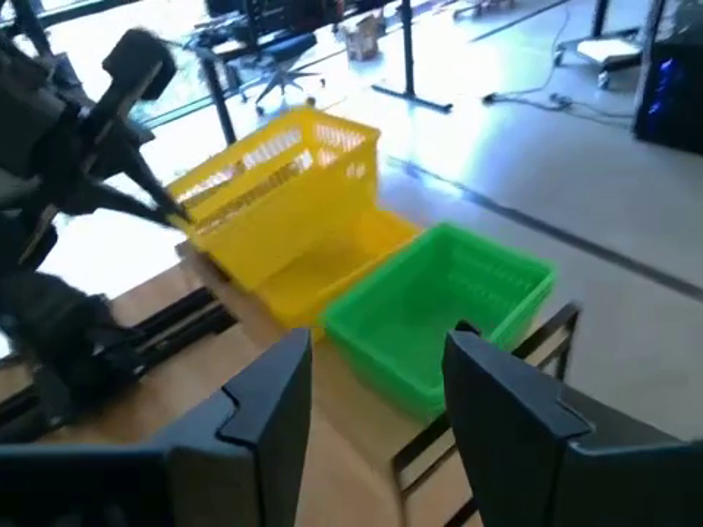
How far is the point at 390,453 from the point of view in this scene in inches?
13.61

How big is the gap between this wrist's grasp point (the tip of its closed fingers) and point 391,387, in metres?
0.246

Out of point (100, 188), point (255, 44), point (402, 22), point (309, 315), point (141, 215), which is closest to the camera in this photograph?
point (100, 188)

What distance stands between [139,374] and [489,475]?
0.616 m

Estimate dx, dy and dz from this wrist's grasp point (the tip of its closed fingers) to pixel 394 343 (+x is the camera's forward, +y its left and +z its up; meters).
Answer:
(0.305, -0.030, -0.050)

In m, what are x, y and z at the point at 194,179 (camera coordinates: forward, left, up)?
(0.464, 0.155, 0.083)

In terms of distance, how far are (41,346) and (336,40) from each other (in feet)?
13.432

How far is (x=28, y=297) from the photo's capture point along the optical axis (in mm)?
518

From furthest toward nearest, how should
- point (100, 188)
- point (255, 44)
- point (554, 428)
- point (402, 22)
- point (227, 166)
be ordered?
point (402, 22), point (255, 44), point (227, 166), point (100, 188), point (554, 428)

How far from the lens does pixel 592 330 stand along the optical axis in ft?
5.450

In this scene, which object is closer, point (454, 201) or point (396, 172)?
point (454, 201)

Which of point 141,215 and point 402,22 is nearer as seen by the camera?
point 141,215

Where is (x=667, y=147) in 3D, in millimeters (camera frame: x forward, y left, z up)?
(2509, -1638, 605)

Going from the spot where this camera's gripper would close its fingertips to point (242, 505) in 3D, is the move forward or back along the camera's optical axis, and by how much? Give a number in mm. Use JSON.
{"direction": "back", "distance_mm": 58}

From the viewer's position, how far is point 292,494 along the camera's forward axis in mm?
81

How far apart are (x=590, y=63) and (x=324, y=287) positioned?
3757mm

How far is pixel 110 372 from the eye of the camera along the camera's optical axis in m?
0.587

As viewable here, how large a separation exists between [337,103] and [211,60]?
1354 millimetres

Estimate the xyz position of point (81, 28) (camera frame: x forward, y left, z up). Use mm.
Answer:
(2943, 1721, 1495)

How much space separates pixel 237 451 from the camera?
54mm

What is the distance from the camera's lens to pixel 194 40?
2.315m

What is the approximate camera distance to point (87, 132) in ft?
1.065

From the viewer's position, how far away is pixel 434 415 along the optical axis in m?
0.324

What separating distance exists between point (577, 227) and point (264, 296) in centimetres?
194.9

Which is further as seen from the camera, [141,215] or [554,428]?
[141,215]

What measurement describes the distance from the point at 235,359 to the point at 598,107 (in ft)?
10.000

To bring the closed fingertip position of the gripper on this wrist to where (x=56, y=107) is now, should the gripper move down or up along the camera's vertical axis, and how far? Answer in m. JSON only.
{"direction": "up", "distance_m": 0.124}
